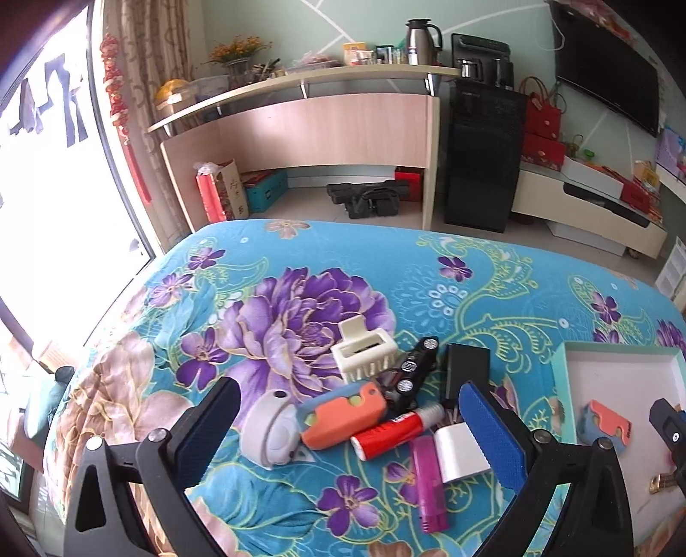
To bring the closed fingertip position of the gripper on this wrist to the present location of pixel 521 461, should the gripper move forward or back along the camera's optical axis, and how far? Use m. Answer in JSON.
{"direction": "back", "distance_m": 0.077}

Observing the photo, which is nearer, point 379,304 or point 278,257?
point 379,304

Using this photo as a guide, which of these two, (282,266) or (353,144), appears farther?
(353,144)

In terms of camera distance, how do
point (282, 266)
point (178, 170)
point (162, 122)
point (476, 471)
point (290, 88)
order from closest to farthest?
point (476, 471)
point (282, 266)
point (162, 122)
point (178, 170)
point (290, 88)

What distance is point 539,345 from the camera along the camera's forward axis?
224 millimetres

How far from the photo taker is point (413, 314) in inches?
10.49

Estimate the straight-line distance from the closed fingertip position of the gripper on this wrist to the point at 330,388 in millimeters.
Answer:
100

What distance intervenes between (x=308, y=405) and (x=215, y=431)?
12.1 centimetres

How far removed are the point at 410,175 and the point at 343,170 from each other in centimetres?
44.5

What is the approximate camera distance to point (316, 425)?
0.589 feet

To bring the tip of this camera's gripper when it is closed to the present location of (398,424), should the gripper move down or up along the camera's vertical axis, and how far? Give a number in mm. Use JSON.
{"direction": "down", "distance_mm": 55}

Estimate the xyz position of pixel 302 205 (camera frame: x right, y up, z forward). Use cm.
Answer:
(-25.5, 54.4, 140.4)

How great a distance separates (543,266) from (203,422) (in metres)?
0.404

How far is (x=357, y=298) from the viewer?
29.0 cm

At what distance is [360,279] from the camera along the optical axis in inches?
12.16

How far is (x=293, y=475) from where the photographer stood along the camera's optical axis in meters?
0.166

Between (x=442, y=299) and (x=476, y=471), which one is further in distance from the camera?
(x=442, y=299)

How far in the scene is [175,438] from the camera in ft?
0.199

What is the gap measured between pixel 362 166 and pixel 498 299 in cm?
138.1

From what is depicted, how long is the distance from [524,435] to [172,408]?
0.277m

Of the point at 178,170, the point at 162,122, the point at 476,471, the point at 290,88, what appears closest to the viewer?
the point at 476,471

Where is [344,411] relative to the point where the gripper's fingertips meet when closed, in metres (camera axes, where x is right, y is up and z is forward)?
(-0.002, -0.048, 0.055)

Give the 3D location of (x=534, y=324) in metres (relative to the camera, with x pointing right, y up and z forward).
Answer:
(0.207, -0.024, 0.241)

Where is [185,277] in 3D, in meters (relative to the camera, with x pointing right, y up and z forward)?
(-0.243, 0.037, 0.340)

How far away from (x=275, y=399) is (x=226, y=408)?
9.1cm

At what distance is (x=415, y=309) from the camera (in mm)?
270

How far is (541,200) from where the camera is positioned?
37.33 inches
